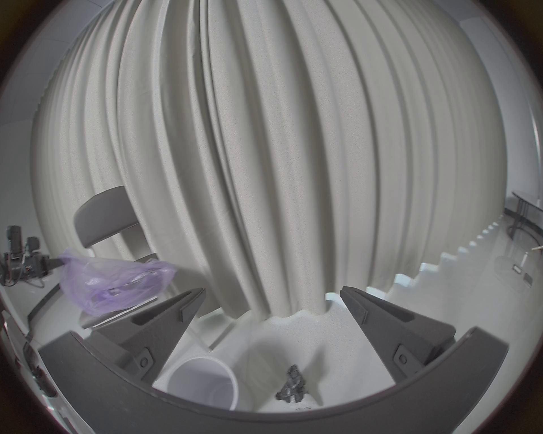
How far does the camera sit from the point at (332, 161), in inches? 18.1 in
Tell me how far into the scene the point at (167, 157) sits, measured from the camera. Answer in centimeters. 41.6 cm
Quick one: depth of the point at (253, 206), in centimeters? 44.5 cm
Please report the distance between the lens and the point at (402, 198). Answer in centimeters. 42.4 cm
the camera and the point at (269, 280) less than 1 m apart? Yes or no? yes
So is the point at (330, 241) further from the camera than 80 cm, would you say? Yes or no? no
